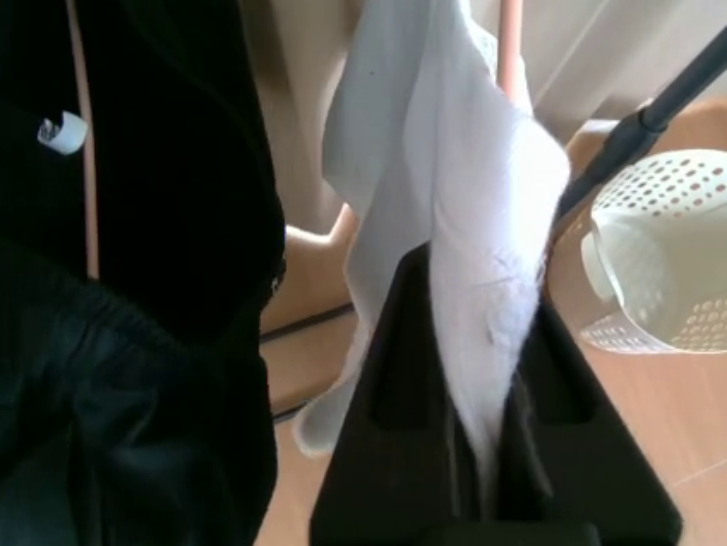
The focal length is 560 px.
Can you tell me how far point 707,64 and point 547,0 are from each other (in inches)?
16.32

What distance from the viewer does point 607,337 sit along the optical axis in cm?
107.2

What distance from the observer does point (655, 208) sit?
1.159 metres

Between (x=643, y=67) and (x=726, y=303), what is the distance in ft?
1.590

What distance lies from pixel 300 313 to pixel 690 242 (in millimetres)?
858

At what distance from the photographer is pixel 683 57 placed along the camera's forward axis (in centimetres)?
96.0

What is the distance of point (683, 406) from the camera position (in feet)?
3.789

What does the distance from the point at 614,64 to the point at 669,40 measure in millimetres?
91

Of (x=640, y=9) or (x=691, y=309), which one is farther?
(x=691, y=309)

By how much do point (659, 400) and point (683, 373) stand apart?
0.088 meters

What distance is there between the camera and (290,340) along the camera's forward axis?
119.1cm

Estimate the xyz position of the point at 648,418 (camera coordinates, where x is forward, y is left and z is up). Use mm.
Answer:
(1150, -622, -316)

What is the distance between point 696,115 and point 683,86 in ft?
3.786

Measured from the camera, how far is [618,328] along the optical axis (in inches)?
39.00

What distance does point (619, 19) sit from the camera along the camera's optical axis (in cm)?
78.1

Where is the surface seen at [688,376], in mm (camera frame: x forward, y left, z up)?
(1173, -727, -232)

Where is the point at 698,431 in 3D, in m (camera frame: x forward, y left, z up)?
(1.139, -0.732, -0.347)

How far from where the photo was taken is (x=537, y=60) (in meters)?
0.854

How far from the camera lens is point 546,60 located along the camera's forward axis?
0.858m
